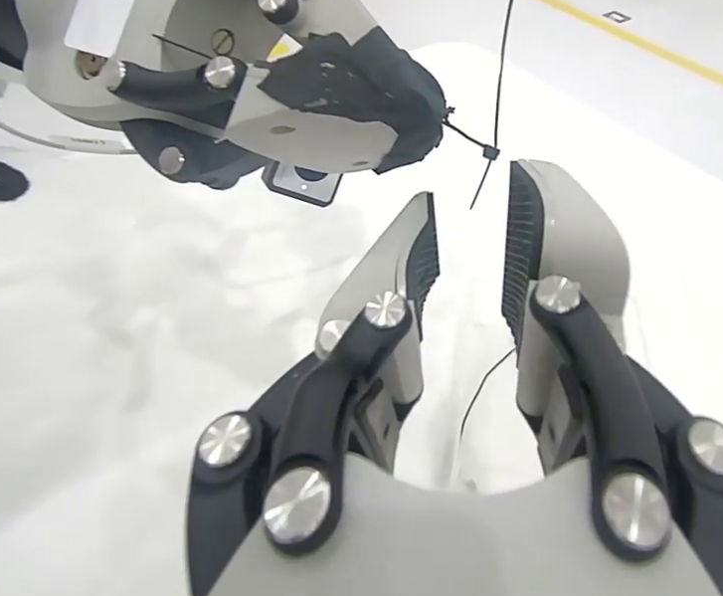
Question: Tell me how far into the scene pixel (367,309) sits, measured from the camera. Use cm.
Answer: From where the picture was taken, pixel (367,309) is about 9.2 cm away.

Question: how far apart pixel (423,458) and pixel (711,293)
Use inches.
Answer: Going straight from pixel (423,458) to pixel (711,293) covers 8.7 in.

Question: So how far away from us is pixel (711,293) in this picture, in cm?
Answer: The depth of pixel (711,293) is 26.4 cm.

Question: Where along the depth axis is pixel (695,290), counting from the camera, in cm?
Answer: Pixel (695,290) is at a depth of 26.8 cm.

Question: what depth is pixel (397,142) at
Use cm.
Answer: From where the picture was taken, pixel (397,142) is about 12.9 cm away.

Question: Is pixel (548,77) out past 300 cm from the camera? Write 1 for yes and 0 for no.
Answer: 0

